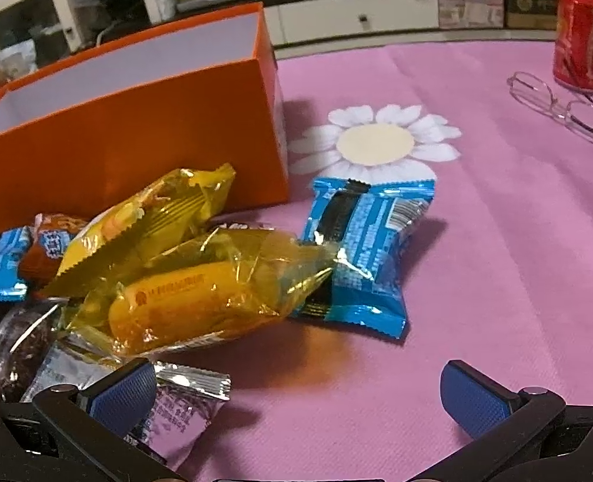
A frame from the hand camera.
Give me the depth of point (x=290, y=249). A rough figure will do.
171 mm

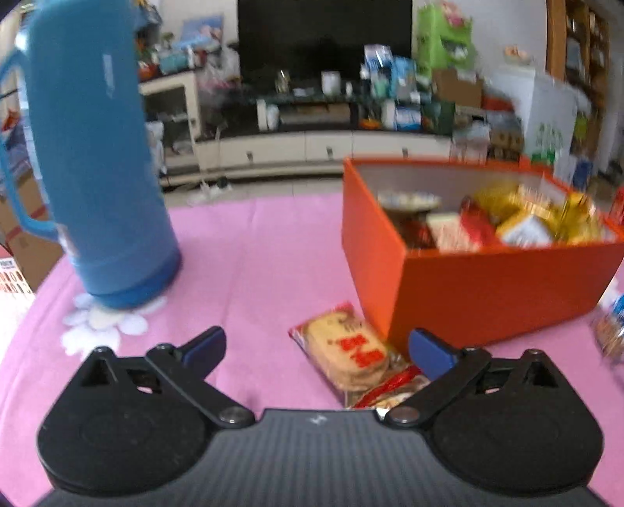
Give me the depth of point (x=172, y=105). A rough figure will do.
1288 mm

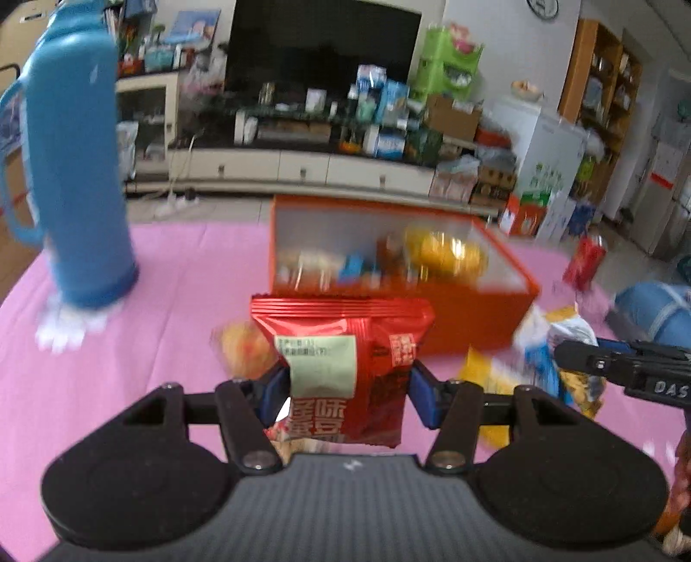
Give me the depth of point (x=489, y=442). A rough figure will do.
262 mm

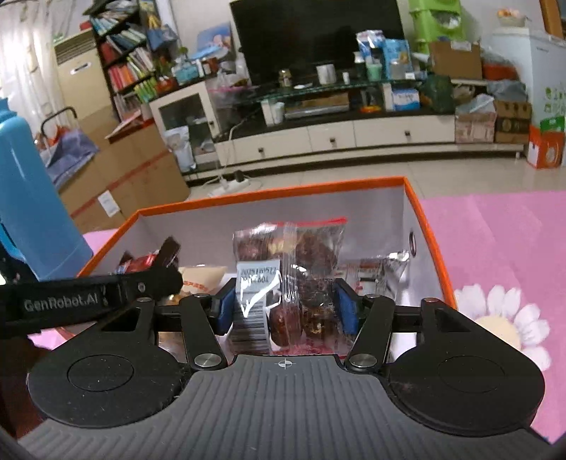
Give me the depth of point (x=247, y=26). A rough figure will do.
1317 mm

